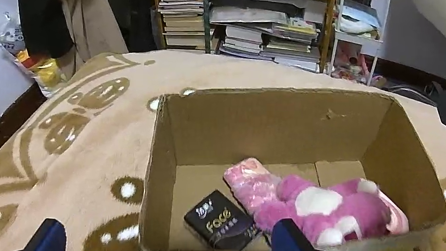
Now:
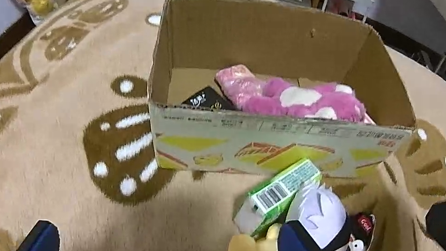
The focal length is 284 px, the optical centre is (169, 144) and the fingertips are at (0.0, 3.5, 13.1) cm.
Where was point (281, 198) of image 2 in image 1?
out of view
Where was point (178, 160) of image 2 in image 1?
out of view
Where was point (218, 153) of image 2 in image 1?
out of view
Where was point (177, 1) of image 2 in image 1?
[173, 100]
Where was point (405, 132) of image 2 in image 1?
[435, 227]
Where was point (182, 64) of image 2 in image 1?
[187, 162]
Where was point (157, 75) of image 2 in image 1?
[154, 193]
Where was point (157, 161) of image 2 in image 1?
out of view
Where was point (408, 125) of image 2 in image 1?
[438, 217]
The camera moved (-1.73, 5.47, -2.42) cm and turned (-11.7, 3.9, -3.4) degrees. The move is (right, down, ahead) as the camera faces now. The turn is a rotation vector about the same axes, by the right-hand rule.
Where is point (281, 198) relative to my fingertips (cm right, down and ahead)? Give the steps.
Same point in image 1: out of view, so can't triangulate
Depth by eye: about 21.2 cm
Right of the camera: about 9.0 cm
Down from the camera: about 4.4 cm
From the fingertips = (right, down, depth) - fingertips = (9.0, 4.4, 21.2) - (0.0, 3.5, 13.1) = (9.0, 0.9, 8.1) cm
Between the fingers? no
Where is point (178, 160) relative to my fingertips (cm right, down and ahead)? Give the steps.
Same point in image 1: out of view, so can't triangulate
Depth by eye: about 26.8 cm
Right of the camera = (x - centre x) * depth / focal length = (178 - 169) * 26.8 / 284 = 0.8 cm
Down from the camera = (y - centre y) * depth / focal length = (160 - 144) * 26.8 / 284 = 1.5 cm
From the fingertips = (right, down, depth) - fingertips = (0.8, 1.5, 26.8) - (0.0, 3.5, 13.1) = (0.8, -2.0, 13.7) cm
Between the fingers? no
